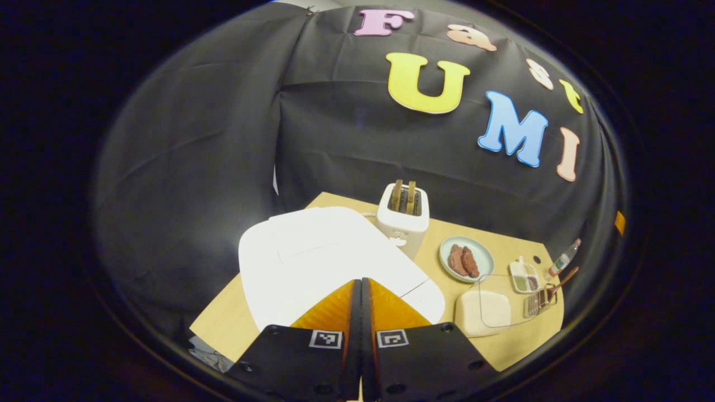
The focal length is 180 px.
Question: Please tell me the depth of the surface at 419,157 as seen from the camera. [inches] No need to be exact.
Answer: 28

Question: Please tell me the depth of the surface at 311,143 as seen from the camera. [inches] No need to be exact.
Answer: 32

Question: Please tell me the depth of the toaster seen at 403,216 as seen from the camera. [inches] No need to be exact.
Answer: 17

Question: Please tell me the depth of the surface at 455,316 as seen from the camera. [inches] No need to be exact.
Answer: 12

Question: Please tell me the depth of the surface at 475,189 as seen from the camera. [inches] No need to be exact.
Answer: 27

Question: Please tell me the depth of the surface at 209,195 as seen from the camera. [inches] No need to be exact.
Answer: 23

